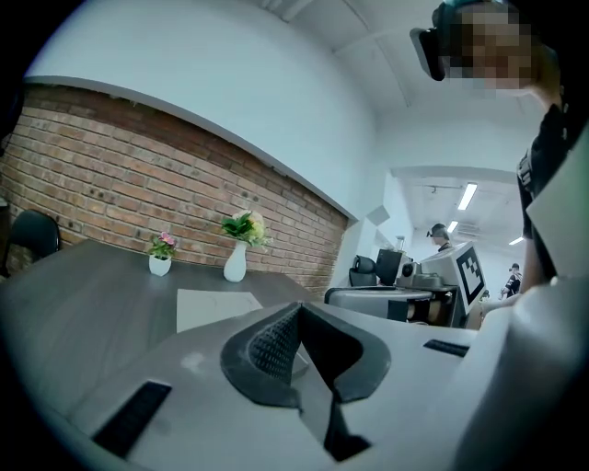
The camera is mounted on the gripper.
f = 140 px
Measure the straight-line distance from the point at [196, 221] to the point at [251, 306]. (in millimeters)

512 mm

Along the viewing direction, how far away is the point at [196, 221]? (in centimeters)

60.1 cm

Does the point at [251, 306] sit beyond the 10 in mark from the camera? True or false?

true

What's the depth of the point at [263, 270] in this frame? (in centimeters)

90.3 cm

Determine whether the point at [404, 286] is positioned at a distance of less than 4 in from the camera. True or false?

false

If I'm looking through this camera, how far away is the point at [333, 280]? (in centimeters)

144.0 cm

